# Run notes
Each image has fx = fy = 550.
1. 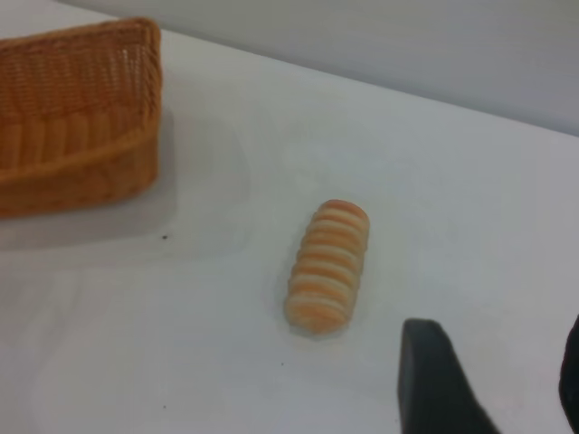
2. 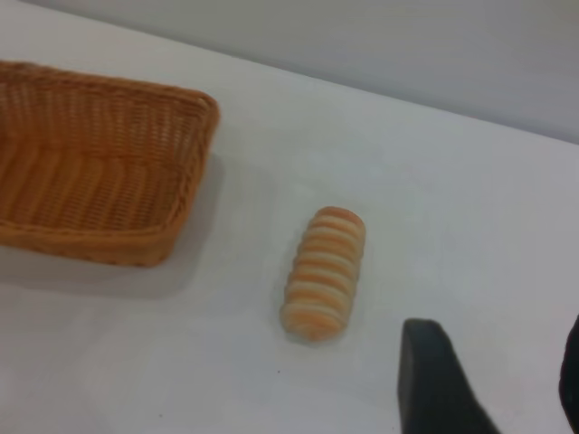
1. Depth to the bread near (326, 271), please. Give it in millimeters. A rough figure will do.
506 millimetres
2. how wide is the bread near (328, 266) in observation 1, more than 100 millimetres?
nope
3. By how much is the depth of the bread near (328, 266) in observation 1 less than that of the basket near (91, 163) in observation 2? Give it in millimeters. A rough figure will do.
102 millimetres
